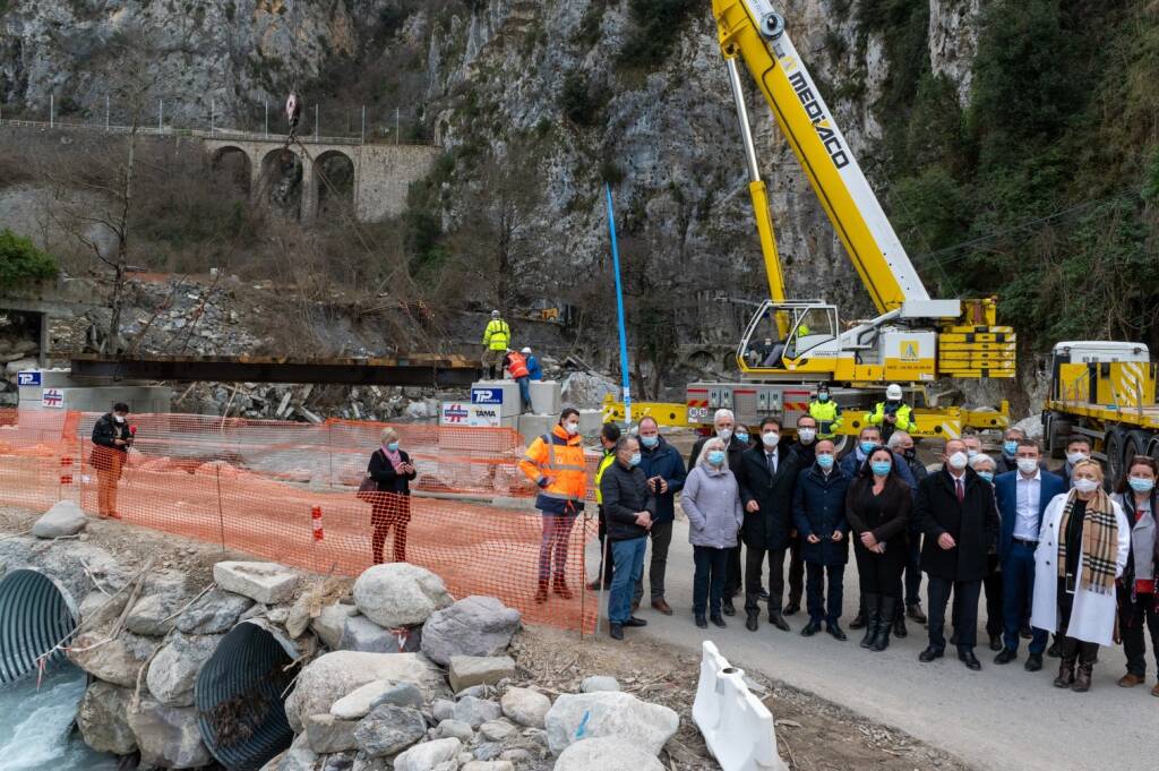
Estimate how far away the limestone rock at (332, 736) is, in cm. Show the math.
Edges: (303, 733), (354, 733)
Physical size ≈ 33.2 cm
Size in pixels = 354 - 303 = 51 px
Focal length ≈ 770 px
Depth = focal length · physical size / size in pixels = 770 · 33.2 / 51 = 501.3 cm
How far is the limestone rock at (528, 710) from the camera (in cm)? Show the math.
Edges: (500, 706), (551, 706)
Physical size ≈ 32.5 cm
Size in pixels = 551 - 500 = 51 px
Depth = focal length · physical size / size in pixels = 770 · 32.5 / 51 = 490.7 cm
